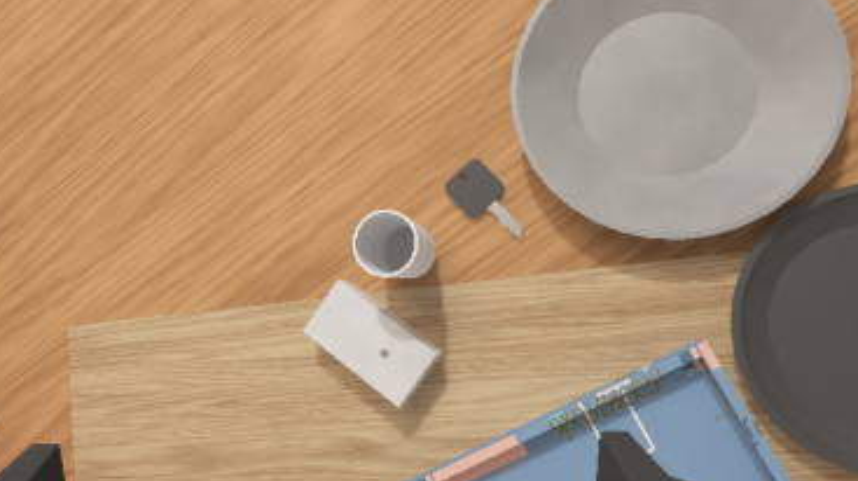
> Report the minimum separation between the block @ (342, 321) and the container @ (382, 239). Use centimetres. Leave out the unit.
1.8
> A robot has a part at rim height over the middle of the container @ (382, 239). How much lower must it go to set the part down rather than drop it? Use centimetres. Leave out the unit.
5.2
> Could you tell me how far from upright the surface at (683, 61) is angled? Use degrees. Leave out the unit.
90
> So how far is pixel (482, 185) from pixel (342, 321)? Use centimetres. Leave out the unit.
10.2
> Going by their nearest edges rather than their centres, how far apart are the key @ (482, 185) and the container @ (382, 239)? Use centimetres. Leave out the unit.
2.1
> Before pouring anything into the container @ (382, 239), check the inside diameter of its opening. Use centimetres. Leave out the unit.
2.9
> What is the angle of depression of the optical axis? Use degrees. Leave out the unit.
78
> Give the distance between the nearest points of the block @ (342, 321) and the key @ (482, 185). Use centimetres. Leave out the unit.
6.6
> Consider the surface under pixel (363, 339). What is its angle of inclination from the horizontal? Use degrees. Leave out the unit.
0
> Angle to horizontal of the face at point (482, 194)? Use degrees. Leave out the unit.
1
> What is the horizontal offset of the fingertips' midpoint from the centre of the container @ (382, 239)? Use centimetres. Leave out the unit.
7.1
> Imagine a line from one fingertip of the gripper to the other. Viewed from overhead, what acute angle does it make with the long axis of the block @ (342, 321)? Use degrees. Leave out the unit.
37
